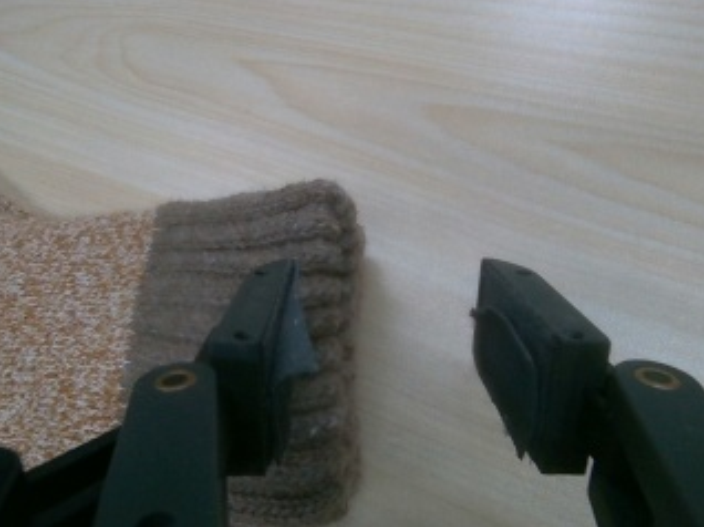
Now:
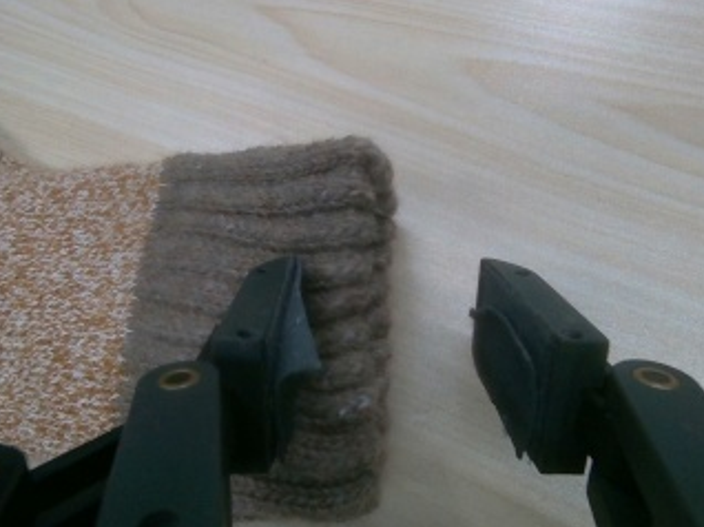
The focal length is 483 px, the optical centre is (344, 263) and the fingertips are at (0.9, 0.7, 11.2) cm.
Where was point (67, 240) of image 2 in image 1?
[71, 282]
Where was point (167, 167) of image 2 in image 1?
[159, 213]
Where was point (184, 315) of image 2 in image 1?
[177, 346]
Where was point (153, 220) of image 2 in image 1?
[147, 261]
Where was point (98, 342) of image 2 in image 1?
[99, 373]
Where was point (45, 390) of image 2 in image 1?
[52, 419]
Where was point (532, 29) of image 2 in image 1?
[489, 76]
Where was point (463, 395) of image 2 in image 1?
[432, 417]
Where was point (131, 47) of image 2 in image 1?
[126, 102]
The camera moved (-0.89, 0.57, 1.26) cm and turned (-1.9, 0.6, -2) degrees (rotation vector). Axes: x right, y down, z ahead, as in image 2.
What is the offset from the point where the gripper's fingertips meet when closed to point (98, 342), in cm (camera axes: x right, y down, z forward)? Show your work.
Same point in image 1: (99, 373)
Lens distortion: small
With the camera's turn undone = (99, 373) rotated by (1.9, -0.6, 2) degrees = (91, 348)
Disparity in x = 91 - 98 = -7 px, too small to triangulate
Estimated depth ~ 12.5 cm
Right of the camera = (x - centre x) * depth / focal length = (98 - 344) * 12.5 / 483 = -6.4 cm
Down from the camera = (y - centre y) * depth / focal length = (342 - 263) * 12.5 / 483 = 2.0 cm
Offset = (right, down, depth) - fingertips = (-6.4, 2.0, 12.5) - (0.9, 0.7, 11.2) = (-7.3, 1.3, 1.3) cm
Between the fingers? no
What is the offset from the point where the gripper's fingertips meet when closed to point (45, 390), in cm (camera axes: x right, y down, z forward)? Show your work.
Same point in image 1: (52, 419)
Lens distortion: small
With the camera's turn undone = (52, 419) rotated by (1.9, -0.6, 2) degrees = (43, 392)
Disparity in x = 43 - 45 = -2 px, too small to triangulate
Estimated depth ~ 12.4 cm
Right of the camera = (x - centre x) * depth / focal length = (45 - 344) * 12.4 / 483 = -7.7 cm
Down from the camera = (y - centre y) * depth / focal length = (390 - 263) * 12.4 / 483 = 3.3 cm
Offset = (right, down, depth) - fingertips = (-7.7, 3.3, 12.4) - (0.9, 0.7, 11.2) = (-8.6, 2.6, 1.2) cm
Between the fingers? no
